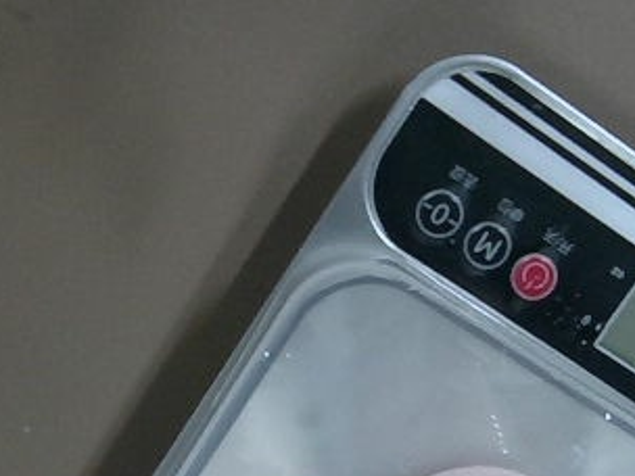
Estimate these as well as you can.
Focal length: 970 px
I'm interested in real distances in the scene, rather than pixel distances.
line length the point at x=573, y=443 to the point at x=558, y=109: 8 centimetres.
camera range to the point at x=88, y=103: 25 centimetres.
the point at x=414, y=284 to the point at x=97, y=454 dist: 10 centimetres.
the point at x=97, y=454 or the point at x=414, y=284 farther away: The point at x=97, y=454.
